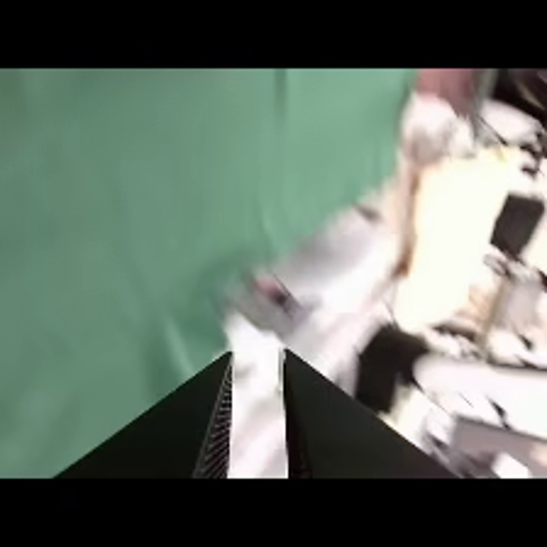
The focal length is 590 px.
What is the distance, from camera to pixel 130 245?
0.403 meters

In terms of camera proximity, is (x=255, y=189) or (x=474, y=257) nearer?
(x=255, y=189)

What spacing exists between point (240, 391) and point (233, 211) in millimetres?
202

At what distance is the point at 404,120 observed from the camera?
79.7 centimetres

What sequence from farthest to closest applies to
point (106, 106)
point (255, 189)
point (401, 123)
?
point (401, 123), point (255, 189), point (106, 106)

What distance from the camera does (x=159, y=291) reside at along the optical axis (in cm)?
44.8

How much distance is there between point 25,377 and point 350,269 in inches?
20.30

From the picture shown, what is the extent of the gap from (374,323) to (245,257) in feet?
1.201

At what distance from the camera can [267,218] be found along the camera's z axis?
0.554m

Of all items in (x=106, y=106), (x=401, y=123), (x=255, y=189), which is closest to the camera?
(x=106, y=106)

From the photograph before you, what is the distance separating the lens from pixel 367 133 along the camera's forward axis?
703 mm

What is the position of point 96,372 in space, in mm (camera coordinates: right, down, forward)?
(-111, 64, 415)

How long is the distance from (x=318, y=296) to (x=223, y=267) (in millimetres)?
236

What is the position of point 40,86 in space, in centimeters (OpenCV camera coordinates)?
(-11.3, -10.3, 31.0)

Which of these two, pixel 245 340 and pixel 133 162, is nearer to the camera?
pixel 133 162

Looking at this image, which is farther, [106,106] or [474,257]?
[474,257]

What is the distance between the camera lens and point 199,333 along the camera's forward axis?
51.6 cm

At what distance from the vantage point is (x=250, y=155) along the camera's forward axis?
0.495 metres

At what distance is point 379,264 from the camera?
880 mm

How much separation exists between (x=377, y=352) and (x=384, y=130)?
11.90 inches

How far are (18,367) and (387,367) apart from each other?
574 millimetres

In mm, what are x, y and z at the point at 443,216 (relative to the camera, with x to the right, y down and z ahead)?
(304, -106, 942)

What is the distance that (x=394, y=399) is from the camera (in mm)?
835
